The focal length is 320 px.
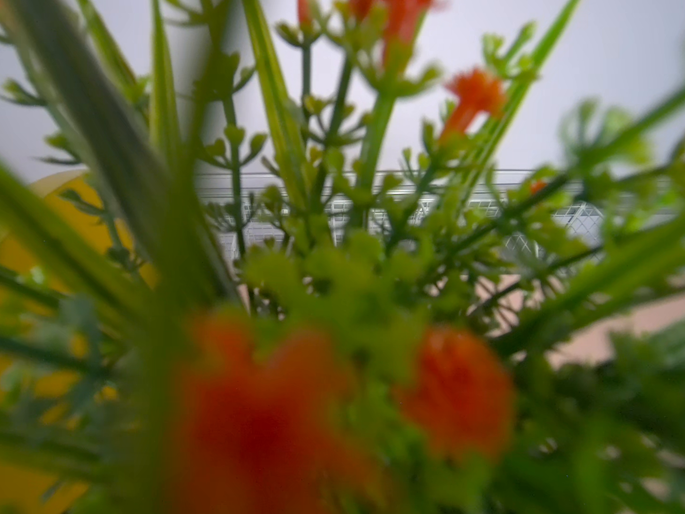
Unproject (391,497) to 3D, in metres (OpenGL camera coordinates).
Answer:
(0.008, -0.039, -0.058)

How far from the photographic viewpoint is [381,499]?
62 mm

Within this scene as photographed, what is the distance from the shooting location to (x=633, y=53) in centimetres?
34.5

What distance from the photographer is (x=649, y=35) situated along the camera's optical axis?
1.105 feet

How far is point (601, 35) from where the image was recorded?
13.06 inches

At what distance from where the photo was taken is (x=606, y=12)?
31.9 cm

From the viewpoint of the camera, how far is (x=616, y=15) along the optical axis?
0.322 m

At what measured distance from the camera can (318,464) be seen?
5.7cm

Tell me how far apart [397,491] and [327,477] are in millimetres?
12

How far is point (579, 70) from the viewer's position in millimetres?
350

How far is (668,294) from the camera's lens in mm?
73

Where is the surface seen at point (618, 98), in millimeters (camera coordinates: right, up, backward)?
(305, 167, -373)

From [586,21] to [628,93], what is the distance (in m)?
0.103

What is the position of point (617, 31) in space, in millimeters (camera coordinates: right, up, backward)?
(272, 210, -331)
